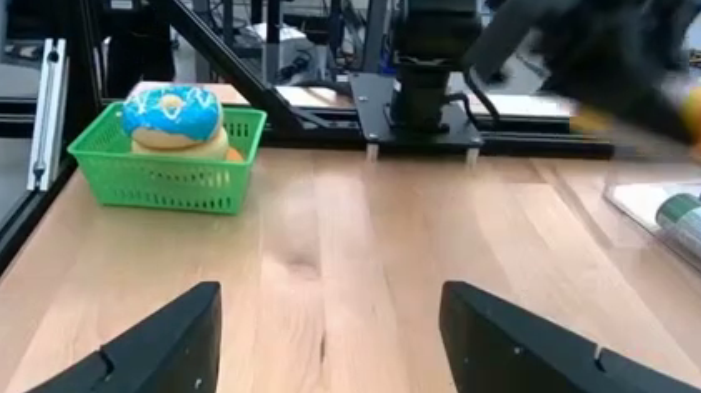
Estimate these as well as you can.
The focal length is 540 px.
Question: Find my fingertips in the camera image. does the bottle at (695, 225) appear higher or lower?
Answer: higher

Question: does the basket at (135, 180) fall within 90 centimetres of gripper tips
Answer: yes

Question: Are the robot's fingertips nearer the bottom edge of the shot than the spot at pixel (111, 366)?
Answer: no

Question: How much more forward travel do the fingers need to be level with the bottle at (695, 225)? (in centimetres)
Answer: 28.7 centimetres

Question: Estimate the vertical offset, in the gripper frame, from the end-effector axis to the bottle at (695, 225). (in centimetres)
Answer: 9.9 centimetres down

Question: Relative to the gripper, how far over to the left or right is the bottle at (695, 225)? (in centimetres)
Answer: 30.2 centimetres right

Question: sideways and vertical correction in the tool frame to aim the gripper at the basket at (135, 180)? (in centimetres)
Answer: 13.4 centimetres left, 7.5 centimetres down

